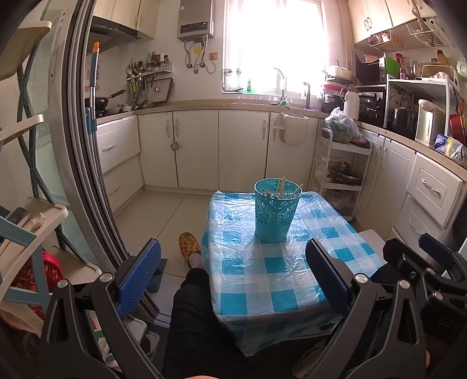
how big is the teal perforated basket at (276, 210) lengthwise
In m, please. Looks like 0.191 meters.
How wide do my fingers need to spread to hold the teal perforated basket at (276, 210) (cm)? It's about 11.0 centimeters across.
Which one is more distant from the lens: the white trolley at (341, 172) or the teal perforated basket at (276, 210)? It's the white trolley.
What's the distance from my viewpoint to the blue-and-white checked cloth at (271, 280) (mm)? Maybe 384 millimeters.
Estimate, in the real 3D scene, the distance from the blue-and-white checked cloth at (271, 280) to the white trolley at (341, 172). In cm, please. Roughly 103.1 centimeters.
